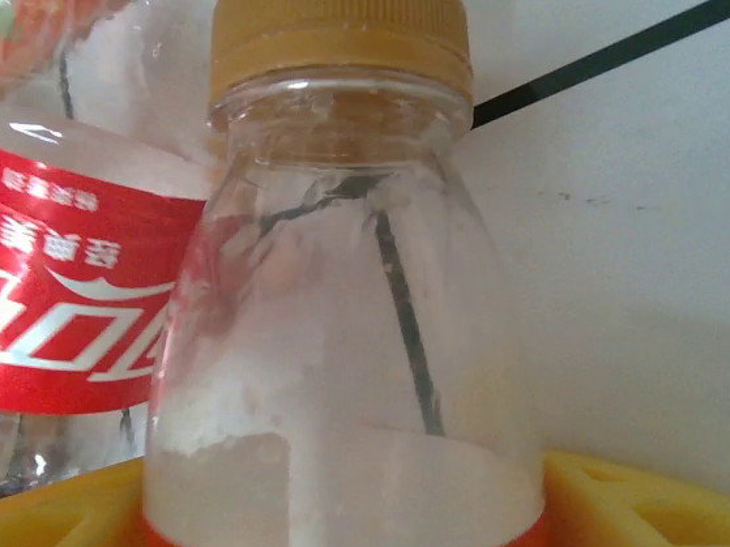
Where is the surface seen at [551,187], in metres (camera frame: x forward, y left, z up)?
(0.092, -0.033, 0.015)

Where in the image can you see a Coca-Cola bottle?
(47, 296)

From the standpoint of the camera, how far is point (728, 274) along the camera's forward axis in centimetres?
7.9

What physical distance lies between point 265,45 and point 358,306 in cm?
3.9

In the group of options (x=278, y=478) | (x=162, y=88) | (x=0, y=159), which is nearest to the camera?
(x=278, y=478)

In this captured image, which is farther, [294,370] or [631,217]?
[631,217]

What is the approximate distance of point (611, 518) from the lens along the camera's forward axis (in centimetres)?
6.5

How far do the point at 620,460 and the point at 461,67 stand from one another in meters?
0.069

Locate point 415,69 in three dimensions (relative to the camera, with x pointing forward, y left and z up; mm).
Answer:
(73, -7, 28)

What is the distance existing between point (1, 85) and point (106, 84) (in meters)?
0.034

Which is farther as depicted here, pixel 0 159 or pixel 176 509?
pixel 0 159

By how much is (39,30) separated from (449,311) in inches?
5.35

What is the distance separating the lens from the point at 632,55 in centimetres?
8.5

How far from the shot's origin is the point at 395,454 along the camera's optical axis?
0.193 ft

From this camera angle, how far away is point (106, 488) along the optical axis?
0.239 ft

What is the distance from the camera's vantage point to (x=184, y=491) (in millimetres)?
62

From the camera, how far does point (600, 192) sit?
8.8 cm

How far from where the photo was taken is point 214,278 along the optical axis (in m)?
0.068
